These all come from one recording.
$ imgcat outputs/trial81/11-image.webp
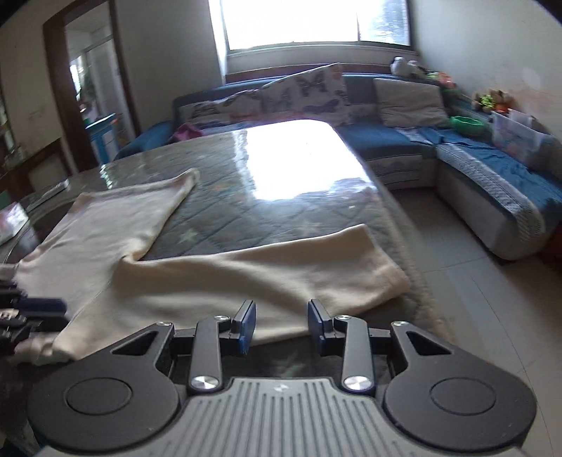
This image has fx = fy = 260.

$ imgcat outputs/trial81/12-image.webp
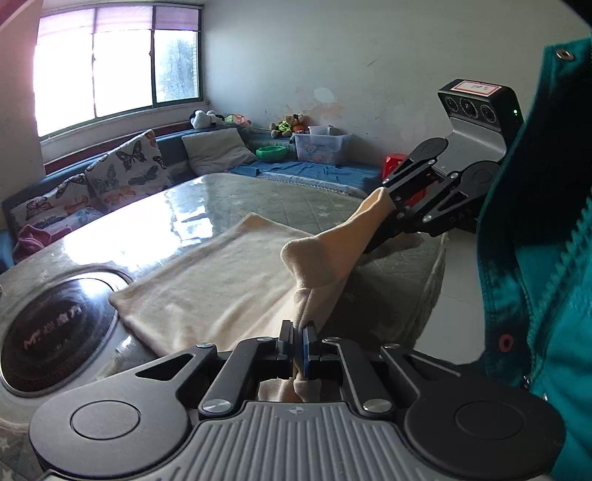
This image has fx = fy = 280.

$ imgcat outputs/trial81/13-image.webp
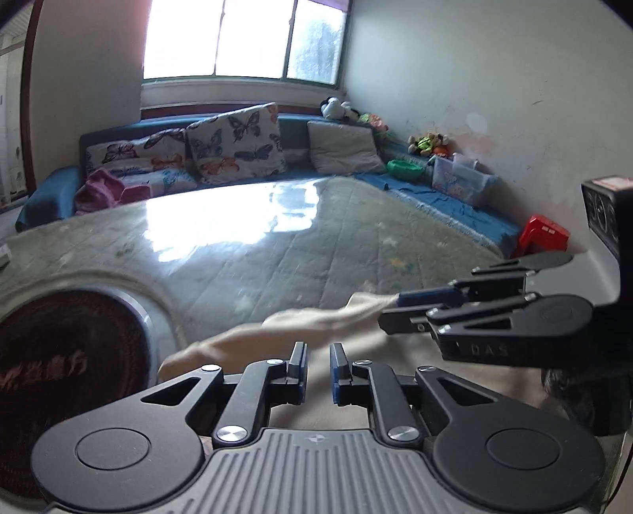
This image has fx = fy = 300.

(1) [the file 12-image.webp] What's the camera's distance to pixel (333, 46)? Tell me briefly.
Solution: Somewhere near 174.7 cm.
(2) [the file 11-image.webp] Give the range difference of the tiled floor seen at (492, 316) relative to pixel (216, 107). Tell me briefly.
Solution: Approximately -84.0 cm.
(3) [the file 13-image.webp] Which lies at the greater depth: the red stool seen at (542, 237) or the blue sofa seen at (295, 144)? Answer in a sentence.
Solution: It would be the blue sofa.
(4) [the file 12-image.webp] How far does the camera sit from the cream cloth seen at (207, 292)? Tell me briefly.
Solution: 30.8 cm or so.
